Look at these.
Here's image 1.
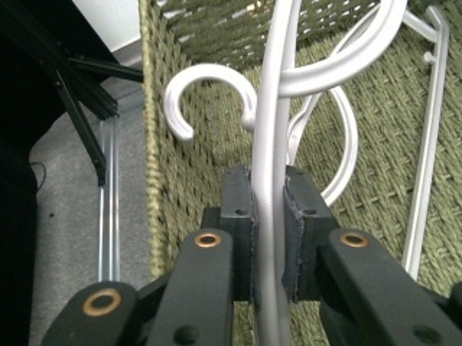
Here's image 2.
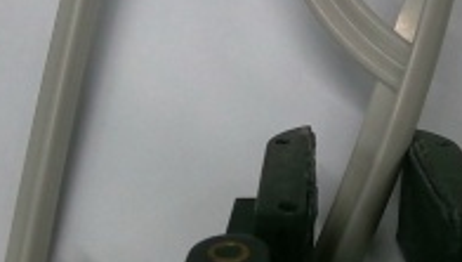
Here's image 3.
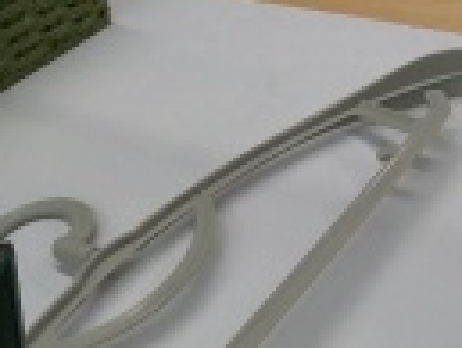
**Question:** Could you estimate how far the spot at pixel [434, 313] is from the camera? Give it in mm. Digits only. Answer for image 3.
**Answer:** 306

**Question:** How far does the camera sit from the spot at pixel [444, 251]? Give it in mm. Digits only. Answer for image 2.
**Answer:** 68

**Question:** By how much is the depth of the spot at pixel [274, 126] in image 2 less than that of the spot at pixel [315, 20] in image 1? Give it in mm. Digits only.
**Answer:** 178

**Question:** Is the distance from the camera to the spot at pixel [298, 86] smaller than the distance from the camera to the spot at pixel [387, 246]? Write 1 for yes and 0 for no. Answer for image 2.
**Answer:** 0

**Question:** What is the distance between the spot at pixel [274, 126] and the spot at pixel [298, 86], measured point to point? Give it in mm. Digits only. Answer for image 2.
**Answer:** 11

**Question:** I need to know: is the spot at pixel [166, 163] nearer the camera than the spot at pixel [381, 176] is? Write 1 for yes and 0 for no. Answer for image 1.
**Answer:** 1

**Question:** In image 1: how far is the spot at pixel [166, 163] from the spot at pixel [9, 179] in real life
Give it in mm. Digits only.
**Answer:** 1225

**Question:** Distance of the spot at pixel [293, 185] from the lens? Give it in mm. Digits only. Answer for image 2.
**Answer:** 77

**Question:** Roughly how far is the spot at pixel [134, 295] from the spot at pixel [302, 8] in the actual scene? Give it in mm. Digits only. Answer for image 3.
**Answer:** 289

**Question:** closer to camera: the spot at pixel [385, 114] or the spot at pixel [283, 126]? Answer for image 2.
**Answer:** spot at pixel [385, 114]

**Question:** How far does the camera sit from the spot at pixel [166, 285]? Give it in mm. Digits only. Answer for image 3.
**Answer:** 339

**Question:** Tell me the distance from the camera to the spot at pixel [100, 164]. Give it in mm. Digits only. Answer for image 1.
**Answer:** 1194

